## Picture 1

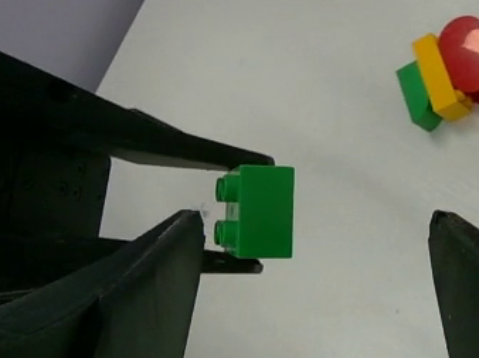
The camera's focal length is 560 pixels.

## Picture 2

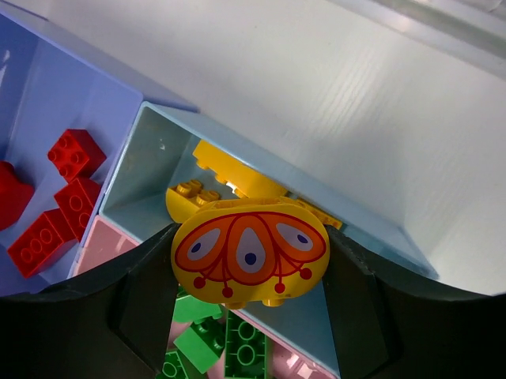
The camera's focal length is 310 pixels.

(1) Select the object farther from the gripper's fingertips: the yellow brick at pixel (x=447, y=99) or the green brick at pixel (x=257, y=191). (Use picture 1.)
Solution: the yellow brick
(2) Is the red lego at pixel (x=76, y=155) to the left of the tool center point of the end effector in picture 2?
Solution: yes
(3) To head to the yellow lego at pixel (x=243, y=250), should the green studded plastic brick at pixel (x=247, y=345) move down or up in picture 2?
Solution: up
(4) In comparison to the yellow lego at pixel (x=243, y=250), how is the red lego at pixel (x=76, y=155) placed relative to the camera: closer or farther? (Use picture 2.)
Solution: farther
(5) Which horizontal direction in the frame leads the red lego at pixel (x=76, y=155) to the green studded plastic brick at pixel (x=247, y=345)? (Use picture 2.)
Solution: right
